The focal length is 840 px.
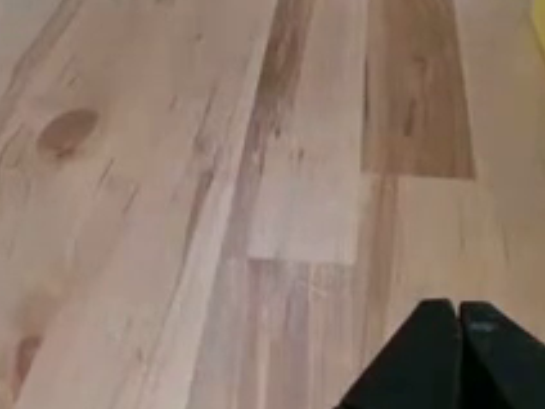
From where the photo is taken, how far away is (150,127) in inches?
12.88

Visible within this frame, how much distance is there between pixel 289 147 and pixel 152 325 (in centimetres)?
9.8

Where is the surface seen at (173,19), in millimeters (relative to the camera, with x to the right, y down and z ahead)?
(-45, -86, 394)

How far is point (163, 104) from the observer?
34.0 centimetres

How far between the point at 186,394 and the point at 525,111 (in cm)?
19.3

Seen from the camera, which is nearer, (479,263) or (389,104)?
(479,263)

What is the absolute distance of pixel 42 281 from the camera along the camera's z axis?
0.869 feet

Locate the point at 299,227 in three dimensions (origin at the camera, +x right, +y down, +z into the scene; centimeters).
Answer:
(1.0, 0.8, 28.5)

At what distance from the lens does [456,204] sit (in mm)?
296

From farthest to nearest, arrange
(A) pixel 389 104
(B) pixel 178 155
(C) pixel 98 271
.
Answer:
(A) pixel 389 104 > (B) pixel 178 155 > (C) pixel 98 271

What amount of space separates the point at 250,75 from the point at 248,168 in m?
0.06

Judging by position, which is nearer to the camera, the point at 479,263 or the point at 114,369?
the point at 114,369

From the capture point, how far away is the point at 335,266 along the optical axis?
27.1 centimetres

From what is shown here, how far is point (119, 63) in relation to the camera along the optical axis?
36.3cm

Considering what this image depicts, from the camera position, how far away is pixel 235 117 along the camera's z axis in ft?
1.10

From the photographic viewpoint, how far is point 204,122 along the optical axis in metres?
0.33

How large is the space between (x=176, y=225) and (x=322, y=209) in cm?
5.0

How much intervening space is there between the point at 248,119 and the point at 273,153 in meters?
0.03

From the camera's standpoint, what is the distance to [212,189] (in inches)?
11.79

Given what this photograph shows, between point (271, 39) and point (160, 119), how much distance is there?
0.257 feet

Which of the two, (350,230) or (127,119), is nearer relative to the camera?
(350,230)

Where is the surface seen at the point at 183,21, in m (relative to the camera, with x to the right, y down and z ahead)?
(-0.040, -0.085, 0.392)

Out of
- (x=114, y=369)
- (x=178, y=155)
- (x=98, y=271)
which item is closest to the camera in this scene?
(x=114, y=369)
